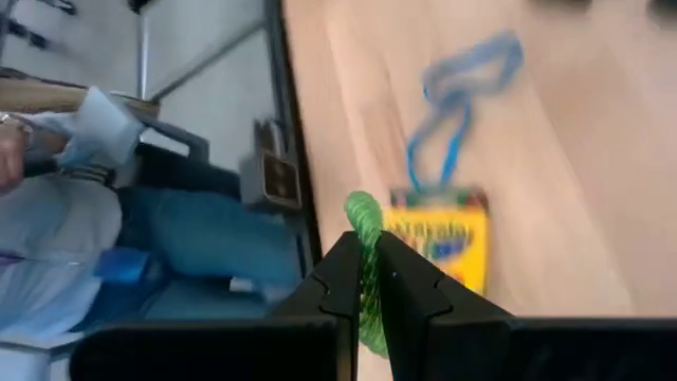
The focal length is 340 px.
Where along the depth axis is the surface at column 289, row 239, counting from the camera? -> Roughly 31.1 centimeters
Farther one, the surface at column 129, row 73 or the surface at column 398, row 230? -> The surface at column 129, row 73
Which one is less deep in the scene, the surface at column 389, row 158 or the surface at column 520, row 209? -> The surface at column 520, row 209
